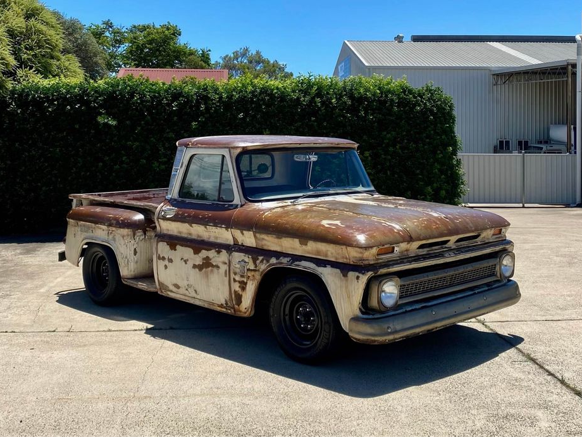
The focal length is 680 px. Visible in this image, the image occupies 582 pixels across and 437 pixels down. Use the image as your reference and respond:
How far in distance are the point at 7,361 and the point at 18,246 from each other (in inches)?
274

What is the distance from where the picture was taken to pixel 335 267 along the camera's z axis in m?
4.90

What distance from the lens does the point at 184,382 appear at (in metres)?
4.95

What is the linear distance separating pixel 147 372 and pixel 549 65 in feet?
76.9

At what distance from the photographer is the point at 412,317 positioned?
4.91 metres

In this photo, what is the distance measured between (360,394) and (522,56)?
28036mm

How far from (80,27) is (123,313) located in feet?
124

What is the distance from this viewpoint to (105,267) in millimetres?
7500

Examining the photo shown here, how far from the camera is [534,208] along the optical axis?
756 inches

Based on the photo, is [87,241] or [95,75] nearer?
[87,241]

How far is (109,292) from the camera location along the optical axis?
7.23 metres

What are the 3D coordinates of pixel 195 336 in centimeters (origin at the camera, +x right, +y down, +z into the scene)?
(-88, 108, 621)

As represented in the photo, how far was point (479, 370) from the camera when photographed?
5.14 meters

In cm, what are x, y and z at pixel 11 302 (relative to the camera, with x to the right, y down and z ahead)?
(-315, 95, 765)

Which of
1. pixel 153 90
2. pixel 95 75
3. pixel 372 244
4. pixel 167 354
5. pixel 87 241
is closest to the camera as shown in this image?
pixel 372 244

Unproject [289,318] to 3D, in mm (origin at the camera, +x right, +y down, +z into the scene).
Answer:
(-13, 797, 5387)

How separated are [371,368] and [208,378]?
124 cm

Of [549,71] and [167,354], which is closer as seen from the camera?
[167,354]

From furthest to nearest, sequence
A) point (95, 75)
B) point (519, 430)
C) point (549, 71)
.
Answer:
point (95, 75)
point (549, 71)
point (519, 430)

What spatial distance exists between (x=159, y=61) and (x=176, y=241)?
52410 millimetres

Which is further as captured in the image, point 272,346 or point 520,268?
point 520,268

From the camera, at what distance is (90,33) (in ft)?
139

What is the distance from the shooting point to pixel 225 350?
5758 mm
